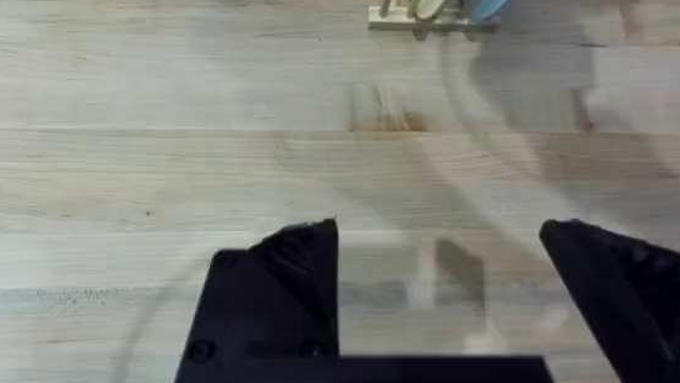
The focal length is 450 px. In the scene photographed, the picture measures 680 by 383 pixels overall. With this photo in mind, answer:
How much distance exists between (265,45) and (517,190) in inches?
10.72

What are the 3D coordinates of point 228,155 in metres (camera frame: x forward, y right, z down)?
(0.404, -0.100, -0.033)

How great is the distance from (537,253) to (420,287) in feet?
0.372

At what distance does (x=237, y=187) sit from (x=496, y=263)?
243 millimetres

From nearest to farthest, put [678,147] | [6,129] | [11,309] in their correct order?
1. [11,309]
2. [6,129]
3. [678,147]

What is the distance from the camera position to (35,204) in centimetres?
38.5

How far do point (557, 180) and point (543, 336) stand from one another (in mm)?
143

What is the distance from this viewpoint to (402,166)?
41.5 cm

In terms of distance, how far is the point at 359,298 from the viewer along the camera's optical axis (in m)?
0.391

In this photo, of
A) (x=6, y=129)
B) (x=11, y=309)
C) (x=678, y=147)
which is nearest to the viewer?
(x=11, y=309)

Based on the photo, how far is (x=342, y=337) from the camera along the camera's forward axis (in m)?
0.385

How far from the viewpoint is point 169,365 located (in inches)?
14.60

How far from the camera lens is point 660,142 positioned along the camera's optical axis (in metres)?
0.438

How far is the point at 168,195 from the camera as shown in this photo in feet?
1.294

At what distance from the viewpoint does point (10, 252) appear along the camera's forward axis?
377mm

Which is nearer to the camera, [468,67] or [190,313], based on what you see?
[190,313]

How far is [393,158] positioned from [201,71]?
19.4cm

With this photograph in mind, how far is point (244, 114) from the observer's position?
41.2 centimetres

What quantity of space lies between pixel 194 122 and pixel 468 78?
0.261 m

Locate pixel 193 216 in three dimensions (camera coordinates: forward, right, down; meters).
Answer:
(0.393, -0.128, 0.022)

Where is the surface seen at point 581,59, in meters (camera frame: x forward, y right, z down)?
(0.447, 0.239, -0.130)

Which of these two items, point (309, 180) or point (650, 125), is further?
point (650, 125)

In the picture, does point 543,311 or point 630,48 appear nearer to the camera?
point 543,311
